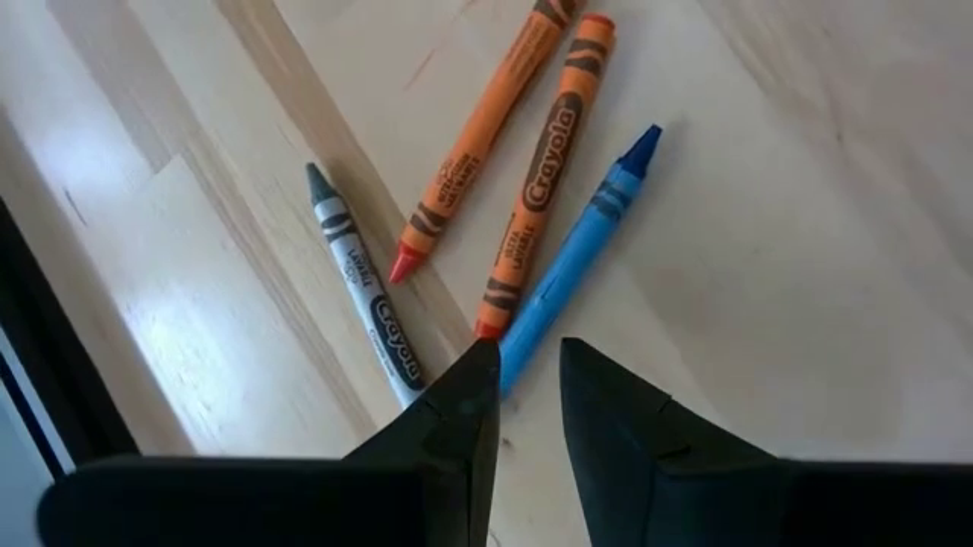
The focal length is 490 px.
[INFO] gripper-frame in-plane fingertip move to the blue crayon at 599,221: right: 16 millimetres and up: 28 millimetres
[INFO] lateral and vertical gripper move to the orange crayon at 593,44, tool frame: right: 14 millimetres and up: 67 millimetres
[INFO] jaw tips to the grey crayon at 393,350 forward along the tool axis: 25 millimetres
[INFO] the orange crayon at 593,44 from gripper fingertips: 75 millimetres
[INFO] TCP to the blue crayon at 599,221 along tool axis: 19 millimetres
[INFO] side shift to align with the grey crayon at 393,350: left: 37 millimetres
